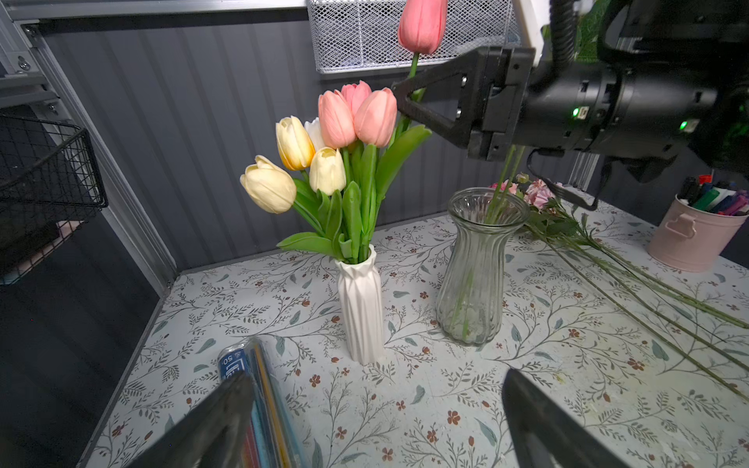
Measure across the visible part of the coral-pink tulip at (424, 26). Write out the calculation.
True size ≈ 3.6 cm
Edges: (398, 24), (445, 28)
Size in pixels = √((445 − 398)² + (28 − 24)²) = 47 px
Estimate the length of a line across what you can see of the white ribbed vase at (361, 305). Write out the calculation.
True size ≈ 5.5 cm
Edges: (340, 308), (382, 303)
Size in pixels = √((382 − 340)² + (308 − 303)²) = 42 px
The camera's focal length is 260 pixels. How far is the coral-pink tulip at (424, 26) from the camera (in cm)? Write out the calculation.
Depth = focal length × true size / size in pixels = 260 × 3.6 / 47 = 19.9 cm
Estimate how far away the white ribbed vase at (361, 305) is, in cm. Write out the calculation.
Depth = focal length × true size / size in pixels = 260 × 5.5 / 42 = 34.0 cm
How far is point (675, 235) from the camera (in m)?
0.498
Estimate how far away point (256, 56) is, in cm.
46.7
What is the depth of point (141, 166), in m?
0.502
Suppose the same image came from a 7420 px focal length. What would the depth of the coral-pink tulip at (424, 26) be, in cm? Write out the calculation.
Depth = focal length × true size / size in pixels = 7420 × 3.6 / 47 = 568.3 cm
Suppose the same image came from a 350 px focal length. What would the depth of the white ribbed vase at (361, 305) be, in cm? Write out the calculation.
Depth = focal length × true size / size in pixels = 350 × 5.5 / 42 = 45.8 cm
